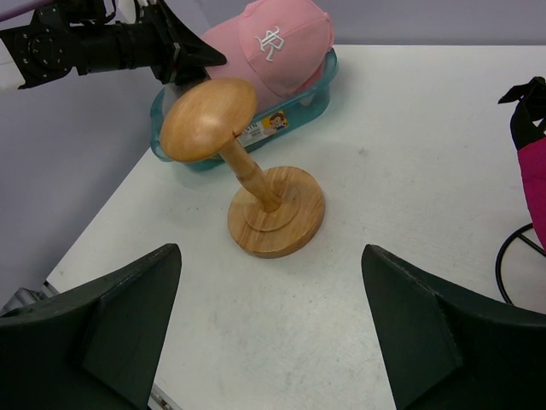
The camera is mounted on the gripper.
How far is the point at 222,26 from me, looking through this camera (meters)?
Around 0.561 m
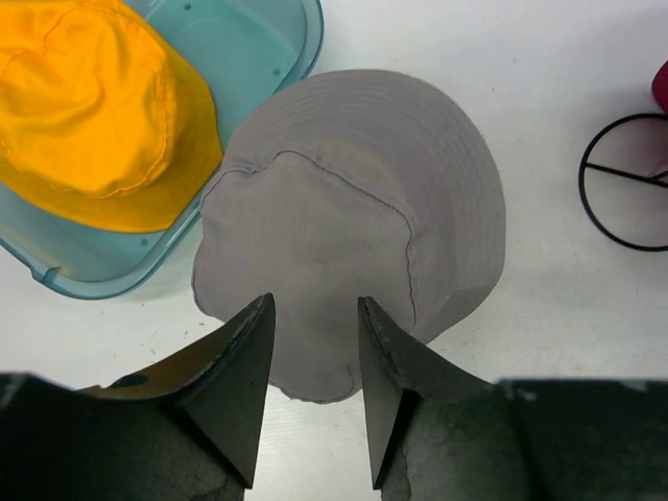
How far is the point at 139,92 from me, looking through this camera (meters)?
Around 0.316 m
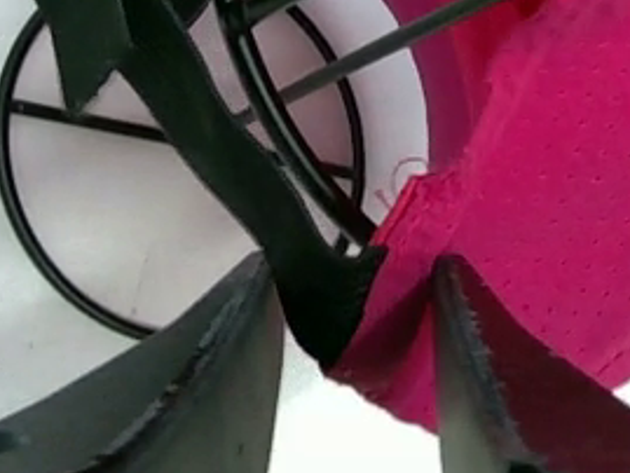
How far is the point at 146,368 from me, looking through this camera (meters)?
Around 0.098 m
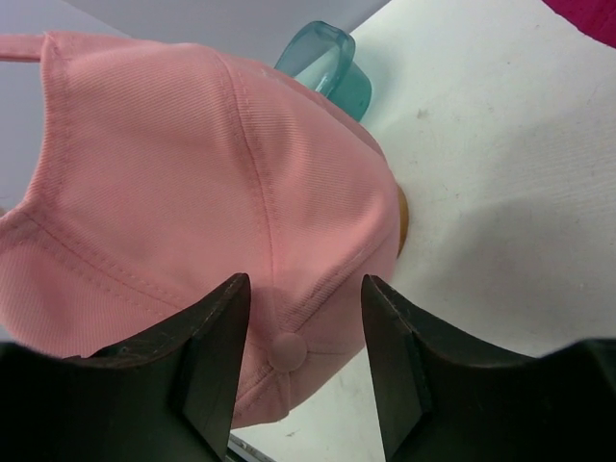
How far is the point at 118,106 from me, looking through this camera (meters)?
Around 0.144 m
